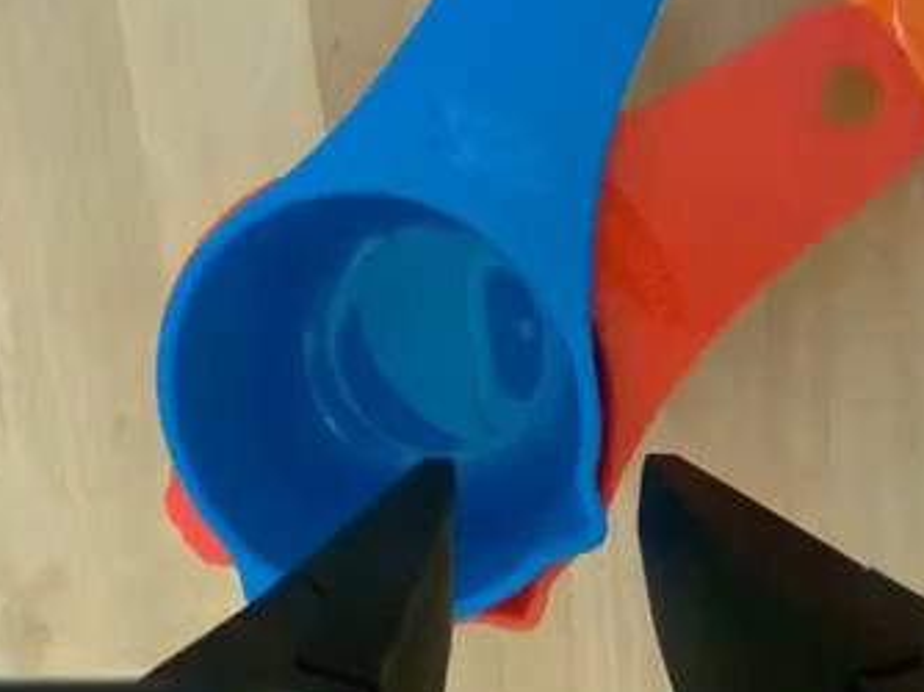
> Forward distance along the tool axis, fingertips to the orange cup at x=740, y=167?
Around 1.5 in to go.
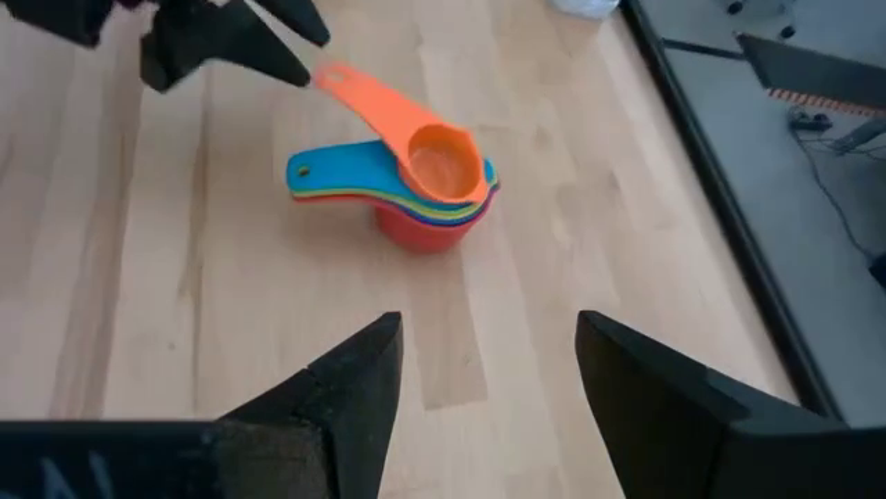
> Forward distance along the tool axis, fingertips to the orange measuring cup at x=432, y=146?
Around 8.7 in to go.
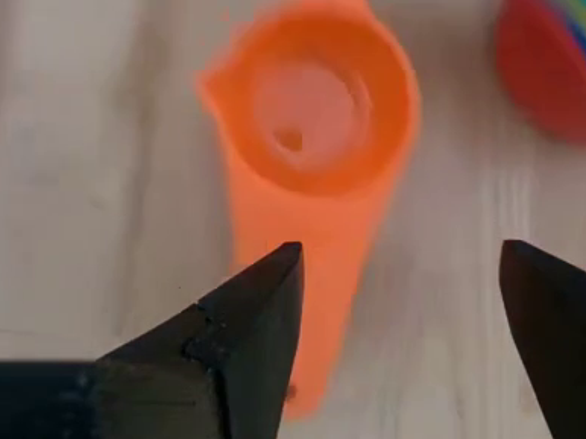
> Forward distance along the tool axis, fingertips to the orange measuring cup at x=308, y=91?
Around 2.7 in to go.
